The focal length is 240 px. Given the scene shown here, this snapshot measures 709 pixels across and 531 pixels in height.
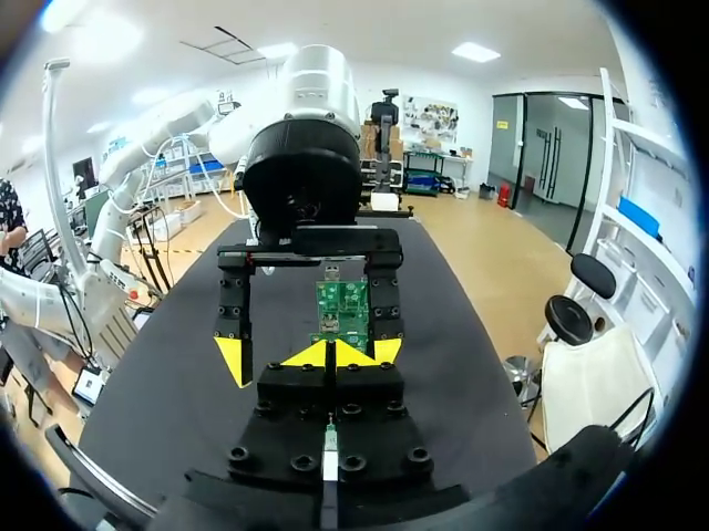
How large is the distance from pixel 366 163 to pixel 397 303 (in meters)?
3.639

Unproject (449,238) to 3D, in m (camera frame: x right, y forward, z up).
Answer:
(1.206, 2.379, 0.218)

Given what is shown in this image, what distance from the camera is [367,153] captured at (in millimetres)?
3431

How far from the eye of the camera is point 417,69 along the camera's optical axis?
3.066 m

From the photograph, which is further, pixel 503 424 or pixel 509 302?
pixel 509 302

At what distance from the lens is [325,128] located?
0.107 meters

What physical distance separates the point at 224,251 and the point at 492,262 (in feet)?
7.837

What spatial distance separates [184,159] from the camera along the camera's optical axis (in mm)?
3779

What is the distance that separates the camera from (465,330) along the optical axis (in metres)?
0.362

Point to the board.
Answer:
[342,309]

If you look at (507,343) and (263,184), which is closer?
(263,184)

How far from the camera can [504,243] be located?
7.476 feet

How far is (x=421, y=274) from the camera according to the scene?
1.688ft

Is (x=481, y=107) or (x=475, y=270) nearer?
(x=475, y=270)

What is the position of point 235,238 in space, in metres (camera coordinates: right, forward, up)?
(-0.327, 0.683, 0.062)

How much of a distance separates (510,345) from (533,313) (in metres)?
0.481

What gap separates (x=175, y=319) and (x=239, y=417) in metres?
0.266

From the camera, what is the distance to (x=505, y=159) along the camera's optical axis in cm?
343.4
